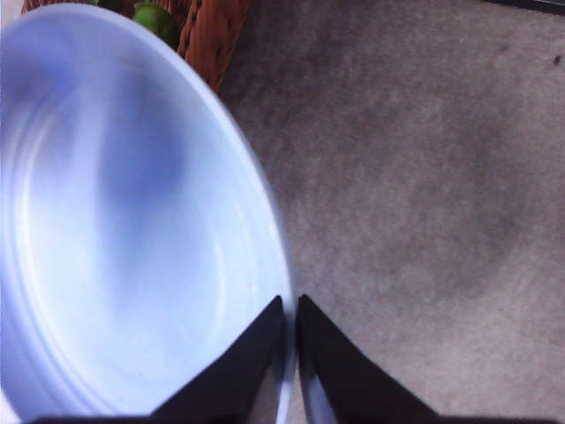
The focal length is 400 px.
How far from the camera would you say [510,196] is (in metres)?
0.192

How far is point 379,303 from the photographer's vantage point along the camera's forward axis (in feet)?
0.734

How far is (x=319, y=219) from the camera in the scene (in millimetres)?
244

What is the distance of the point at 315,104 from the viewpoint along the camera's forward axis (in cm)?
24.7

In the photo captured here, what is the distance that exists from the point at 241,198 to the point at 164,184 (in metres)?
0.039

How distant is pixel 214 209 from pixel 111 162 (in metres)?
0.056

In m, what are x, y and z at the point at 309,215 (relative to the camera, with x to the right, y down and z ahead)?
(0.012, 0.003, 0.248)

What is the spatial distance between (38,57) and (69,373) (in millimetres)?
140

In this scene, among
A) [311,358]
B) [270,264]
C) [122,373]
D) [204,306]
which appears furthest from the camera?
[122,373]

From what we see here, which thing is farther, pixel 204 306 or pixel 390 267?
pixel 390 267

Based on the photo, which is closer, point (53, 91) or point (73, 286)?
point (53, 91)

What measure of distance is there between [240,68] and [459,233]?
18.0 centimetres

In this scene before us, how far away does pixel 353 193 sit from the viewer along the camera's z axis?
233 mm

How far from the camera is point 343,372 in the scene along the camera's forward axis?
0.078 m

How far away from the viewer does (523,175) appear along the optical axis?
0.621 feet

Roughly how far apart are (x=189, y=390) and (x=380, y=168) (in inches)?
6.97

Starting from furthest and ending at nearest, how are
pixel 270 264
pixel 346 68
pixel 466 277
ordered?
pixel 346 68
pixel 466 277
pixel 270 264

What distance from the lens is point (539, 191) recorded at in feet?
0.610

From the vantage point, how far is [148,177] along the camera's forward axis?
0.528 ft

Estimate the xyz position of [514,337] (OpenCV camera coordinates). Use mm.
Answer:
(106, 60, 190)

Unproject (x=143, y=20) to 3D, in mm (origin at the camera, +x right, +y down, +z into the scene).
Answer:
(-99, -128, 270)

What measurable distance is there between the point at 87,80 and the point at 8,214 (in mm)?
86

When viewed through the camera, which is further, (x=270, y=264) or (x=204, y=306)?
(x=204, y=306)
